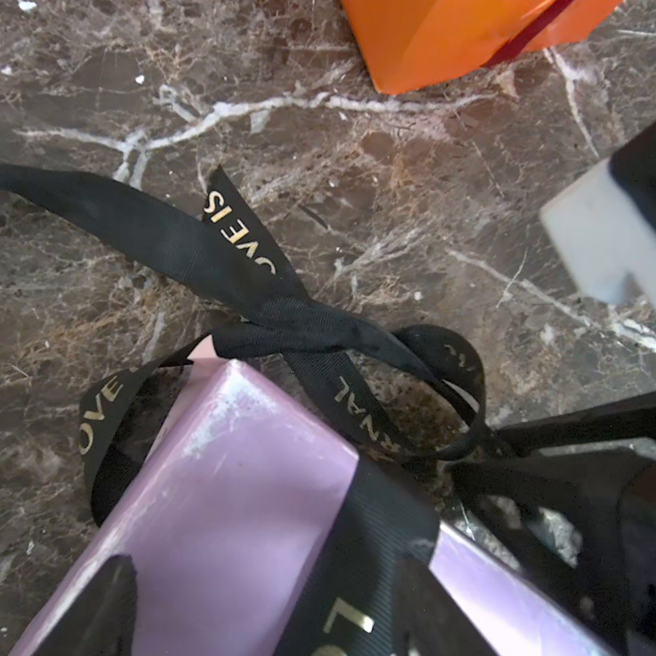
> If the picture were reflected across its vertical centre line, is the knot at x=292, y=334 then to the right or left of the black ribbon at x=181, y=234?
left
> To hide the black ribbon at x=181, y=234, which half of the photo should you cover, the right or left?
left
